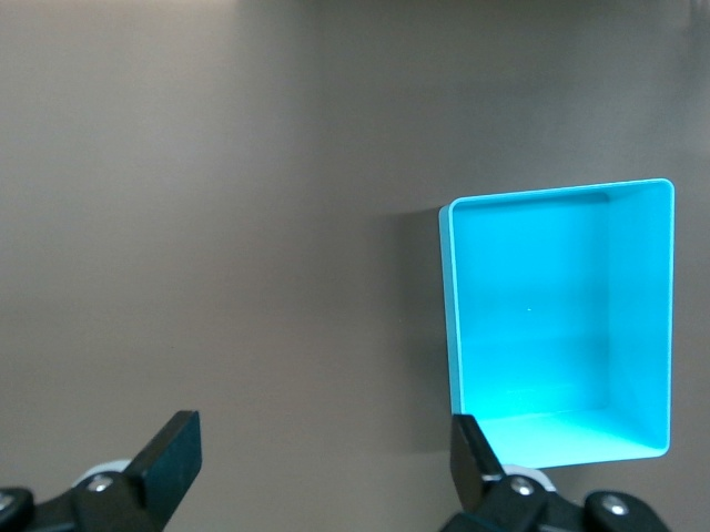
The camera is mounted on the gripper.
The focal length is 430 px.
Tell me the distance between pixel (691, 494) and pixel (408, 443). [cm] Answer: Around 41.2 centimetres, point to point.
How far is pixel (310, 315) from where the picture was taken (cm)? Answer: Maybe 56.3 centimetres.
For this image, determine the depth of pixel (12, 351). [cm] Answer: I'd estimate 56.4 centimetres.
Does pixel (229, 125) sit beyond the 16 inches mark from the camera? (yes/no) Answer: Yes
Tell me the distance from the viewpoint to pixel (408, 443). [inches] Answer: Depth: 23.2 inches.
